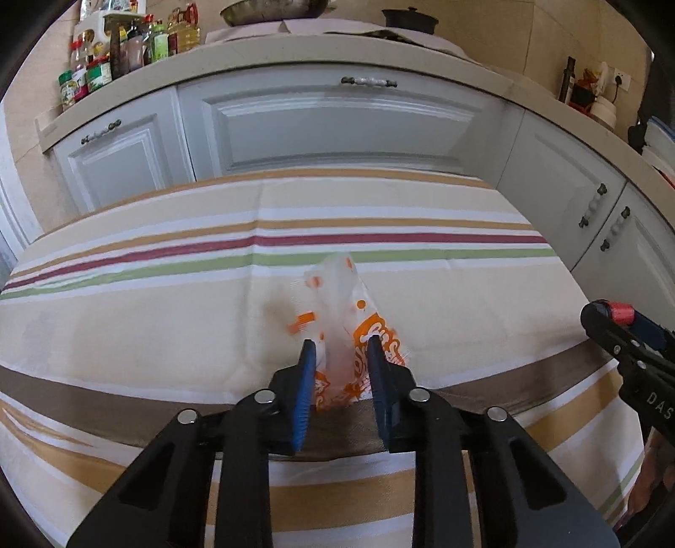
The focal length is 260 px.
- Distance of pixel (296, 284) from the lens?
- Approx. 0.161 meters.
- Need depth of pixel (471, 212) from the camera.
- Approx. 0.236 meters.
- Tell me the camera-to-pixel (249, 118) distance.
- Approx. 0.432 meters.
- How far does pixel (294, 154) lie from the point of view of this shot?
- Approx. 0.523 meters.
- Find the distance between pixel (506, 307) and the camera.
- Approx. 0.158 meters.
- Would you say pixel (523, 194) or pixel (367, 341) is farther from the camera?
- Pixel (523, 194).
